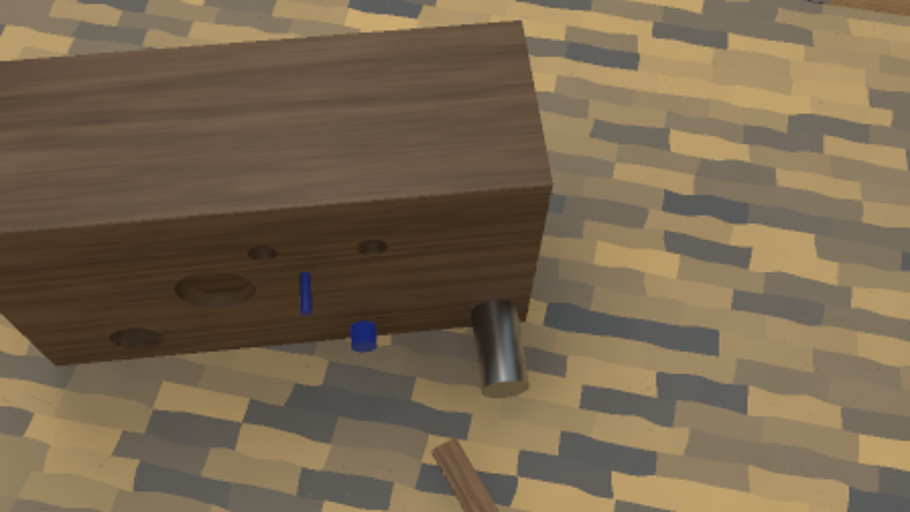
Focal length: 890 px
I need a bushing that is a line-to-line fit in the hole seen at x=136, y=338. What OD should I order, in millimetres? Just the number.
23

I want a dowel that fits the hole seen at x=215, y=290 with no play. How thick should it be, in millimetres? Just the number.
32

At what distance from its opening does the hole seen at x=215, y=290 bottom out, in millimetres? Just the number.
7

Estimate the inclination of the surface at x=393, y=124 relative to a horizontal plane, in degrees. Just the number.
0

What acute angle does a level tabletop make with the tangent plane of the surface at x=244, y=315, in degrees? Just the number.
90

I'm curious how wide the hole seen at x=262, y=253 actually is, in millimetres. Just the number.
11

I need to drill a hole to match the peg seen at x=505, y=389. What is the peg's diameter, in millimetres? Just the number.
21

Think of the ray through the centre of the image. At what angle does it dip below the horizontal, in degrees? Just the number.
61

